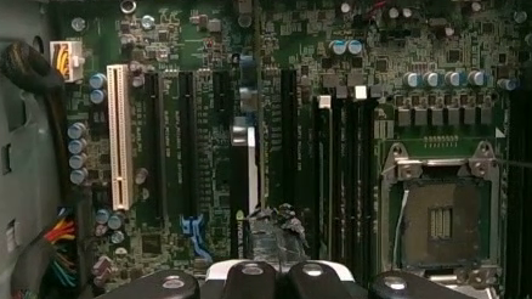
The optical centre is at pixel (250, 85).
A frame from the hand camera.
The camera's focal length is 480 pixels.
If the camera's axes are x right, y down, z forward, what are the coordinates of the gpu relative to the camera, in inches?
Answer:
(-0.1, 1.5, 8.8)
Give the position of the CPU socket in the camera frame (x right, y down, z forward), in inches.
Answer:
(4.8, 3.2, 11.8)
